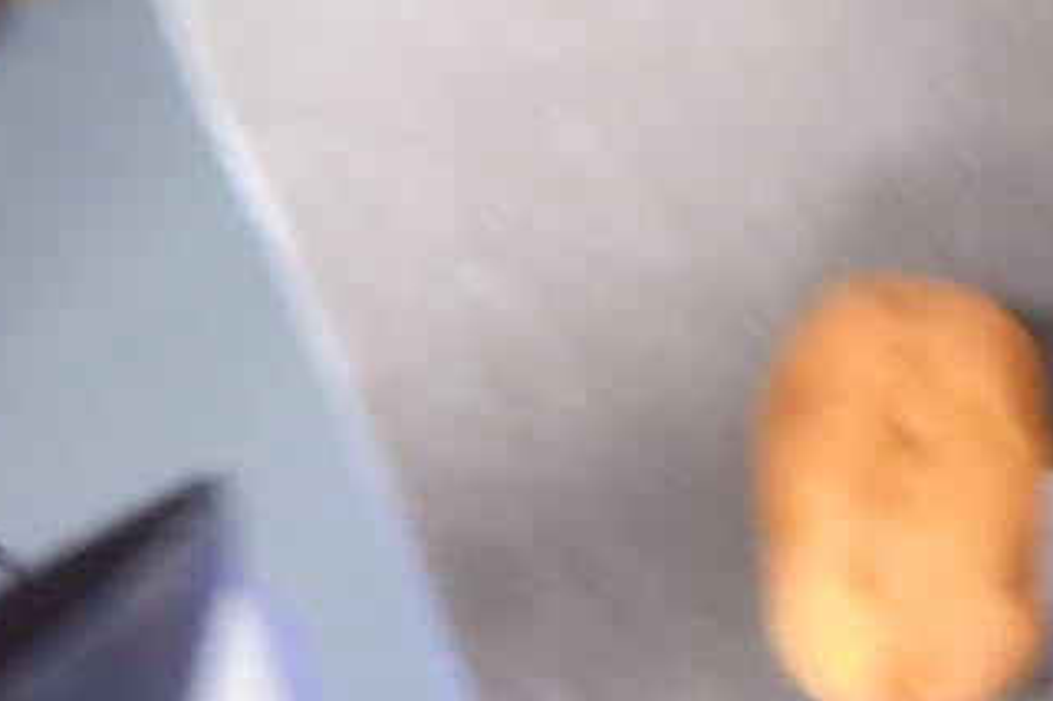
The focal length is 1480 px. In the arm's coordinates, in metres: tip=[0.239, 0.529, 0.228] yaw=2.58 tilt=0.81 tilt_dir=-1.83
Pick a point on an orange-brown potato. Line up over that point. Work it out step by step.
Orange-brown potato: pixel (906, 498)
Spot straight below the gripper: (910, 686)
Offset right in the picture ≈ 0.003 m
Offset up in the picture ≈ 0.034 m
Picture right, in the arm's axes = (cos(yaw), sin(yaw)) = (cos(2.58), sin(2.58)) = (-0.846, 0.533)
Picture up, in the arm's axes = (-sin(yaw), cos(yaw)) = (-0.533, -0.846)
Move = offset right × picture right + offset up × picture up = 0.003 × (-0.846, 0.533) + 0.034 × (-0.533, -0.846) = (-0.021, -0.027) m
Target = tip + move = (0.239, 0.529) + (-0.021, -0.027) = (0.218, 0.502) m
Length of the move = √((-0.021)² + (-0.027)²) = 0.034 m
Lined up before moving (within 0.02 m)? 0.034 ≥ 0.02, so no
